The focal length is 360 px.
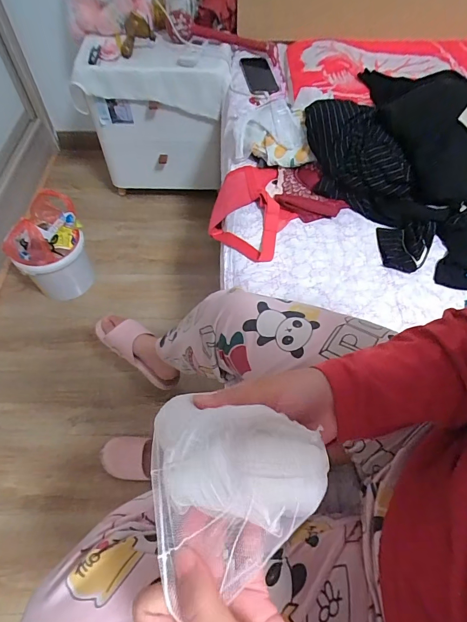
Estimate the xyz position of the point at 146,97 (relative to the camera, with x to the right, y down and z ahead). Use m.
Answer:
(-0.240, -0.588, 0.989)

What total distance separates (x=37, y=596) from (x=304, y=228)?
0.66 meters

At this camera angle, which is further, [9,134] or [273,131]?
[9,134]

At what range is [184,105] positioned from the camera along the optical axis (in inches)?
39.73

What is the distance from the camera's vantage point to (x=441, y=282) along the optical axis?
669 millimetres

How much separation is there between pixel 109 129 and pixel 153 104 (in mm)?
167

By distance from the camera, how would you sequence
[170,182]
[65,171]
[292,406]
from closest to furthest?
[292,406], [170,182], [65,171]

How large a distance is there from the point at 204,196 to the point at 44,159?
686 millimetres

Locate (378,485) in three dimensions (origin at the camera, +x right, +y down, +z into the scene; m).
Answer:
(0.145, 0.175, 0.359)

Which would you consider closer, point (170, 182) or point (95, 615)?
point (95, 615)

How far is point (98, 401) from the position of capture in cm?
92.8

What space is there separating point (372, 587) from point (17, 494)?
80.0 centimetres

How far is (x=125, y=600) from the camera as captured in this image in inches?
10.56

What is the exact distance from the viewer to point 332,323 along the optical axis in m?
0.46

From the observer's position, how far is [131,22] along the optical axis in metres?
0.99

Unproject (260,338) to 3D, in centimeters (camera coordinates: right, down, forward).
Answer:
(3.5, 3.5, 45.5)

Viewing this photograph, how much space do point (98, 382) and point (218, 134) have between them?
80.5 cm

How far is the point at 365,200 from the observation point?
2.389 ft

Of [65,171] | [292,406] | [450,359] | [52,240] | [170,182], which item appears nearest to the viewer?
[292,406]

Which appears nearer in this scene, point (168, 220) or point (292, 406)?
point (292, 406)

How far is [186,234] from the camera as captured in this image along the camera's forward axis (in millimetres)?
1239

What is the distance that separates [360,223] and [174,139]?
66.7 centimetres

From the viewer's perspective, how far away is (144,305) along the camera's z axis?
1.08m
